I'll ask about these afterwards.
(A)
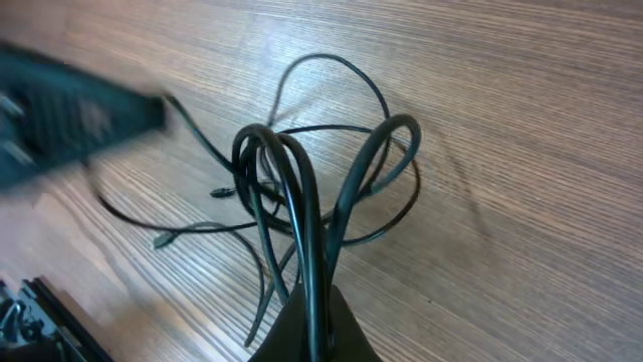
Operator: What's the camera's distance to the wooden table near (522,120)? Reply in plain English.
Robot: The wooden table near (522,120) sits 237 mm from the camera.
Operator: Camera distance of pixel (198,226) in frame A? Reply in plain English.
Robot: The distance between the lens and pixel (198,226) in frame A is 362 mm.
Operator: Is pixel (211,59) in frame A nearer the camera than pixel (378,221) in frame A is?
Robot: no
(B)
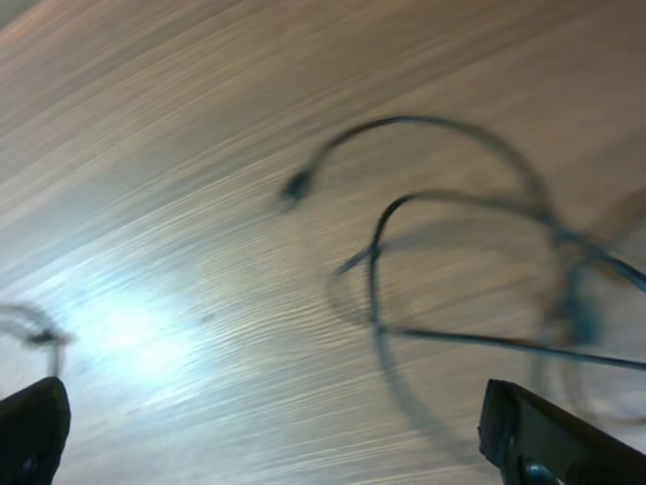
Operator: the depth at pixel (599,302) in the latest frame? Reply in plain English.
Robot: From the lens, pixel (599,302) in the latest frame is about 277 mm away.
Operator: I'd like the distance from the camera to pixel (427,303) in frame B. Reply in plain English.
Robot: The range from the camera to pixel (427,303) in frame B is 298 mm.
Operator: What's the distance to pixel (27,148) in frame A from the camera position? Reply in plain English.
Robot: By my estimate, pixel (27,148) in frame A is 139 mm from the camera.
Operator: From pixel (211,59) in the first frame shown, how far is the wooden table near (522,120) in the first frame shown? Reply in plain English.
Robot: The 3D distance between pixel (211,59) in the first frame shown and the wooden table near (522,120) in the first frame shown comes to 319 mm.
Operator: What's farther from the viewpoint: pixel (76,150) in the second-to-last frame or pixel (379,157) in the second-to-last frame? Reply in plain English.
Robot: Between pixel (76,150) in the second-to-last frame and pixel (379,157) in the second-to-last frame, the object deeper in the scene is pixel (379,157) in the second-to-last frame.
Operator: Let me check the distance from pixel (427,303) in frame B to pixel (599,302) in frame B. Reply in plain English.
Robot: Straight-line distance, pixel (427,303) in frame B to pixel (599,302) in frame B: 99 mm.
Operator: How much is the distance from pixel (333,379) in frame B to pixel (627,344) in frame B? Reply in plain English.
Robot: The direct distance between pixel (333,379) in frame B and pixel (627,344) in frame B works out to 180 mm.
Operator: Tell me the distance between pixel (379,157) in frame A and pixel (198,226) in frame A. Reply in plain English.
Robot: distance from pixel (379,157) in frame A to pixel (198,226) in frame A is roughly 215 mm
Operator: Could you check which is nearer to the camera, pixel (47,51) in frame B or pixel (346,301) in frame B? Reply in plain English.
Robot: Between pixel (47,51) in frame B and pixel (346,301) in frame B, the lens is nearest to pixel (346,301) in frame B.
